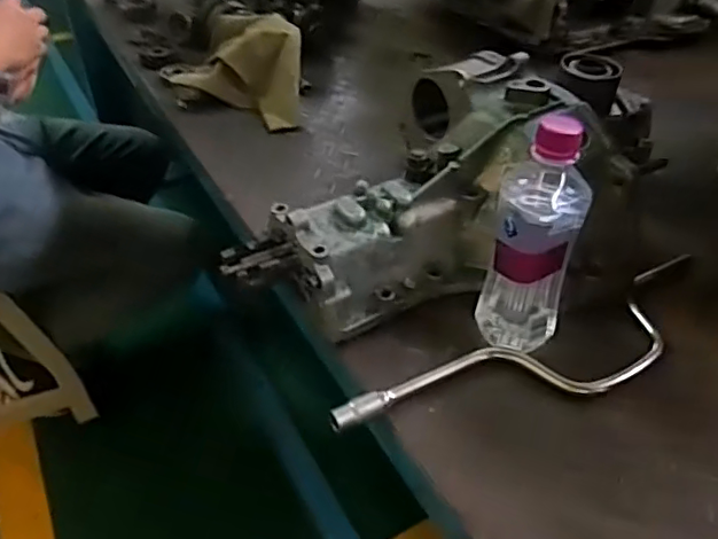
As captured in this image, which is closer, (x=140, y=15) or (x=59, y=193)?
(x=59, y=193)

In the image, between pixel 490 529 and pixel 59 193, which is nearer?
pixel 490 529

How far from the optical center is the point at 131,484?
134.9cm

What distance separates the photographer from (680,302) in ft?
2.021

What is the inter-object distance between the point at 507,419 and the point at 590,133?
0.279 meters

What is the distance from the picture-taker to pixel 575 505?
0.436 metres

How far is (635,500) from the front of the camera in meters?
0.435

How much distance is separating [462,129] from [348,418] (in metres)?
0.304

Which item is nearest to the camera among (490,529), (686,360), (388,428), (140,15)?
(490,529)

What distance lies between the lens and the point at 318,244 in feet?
1.747

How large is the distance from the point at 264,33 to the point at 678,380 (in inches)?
26.99

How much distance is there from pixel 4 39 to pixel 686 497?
932 millimetres

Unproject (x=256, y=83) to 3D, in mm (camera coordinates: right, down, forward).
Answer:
(-146, -265, 920)

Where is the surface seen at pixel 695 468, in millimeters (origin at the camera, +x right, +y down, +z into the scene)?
(241, 142, 463)

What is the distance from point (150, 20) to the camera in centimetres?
121.7

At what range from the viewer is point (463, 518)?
17.23 inches

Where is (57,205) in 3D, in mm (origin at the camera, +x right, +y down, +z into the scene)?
(-467, -99, 1004)

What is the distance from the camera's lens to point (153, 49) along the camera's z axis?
1.031 m

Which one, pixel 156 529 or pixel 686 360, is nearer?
pixel 686 360

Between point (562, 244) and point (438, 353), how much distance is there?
5.69 inches

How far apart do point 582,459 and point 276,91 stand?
0.648 metres

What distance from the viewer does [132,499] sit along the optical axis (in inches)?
52.94

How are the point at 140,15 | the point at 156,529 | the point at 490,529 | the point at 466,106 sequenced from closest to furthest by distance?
the point at 490,529, the point at 466,106, the point at 140,15, the point at 156,529
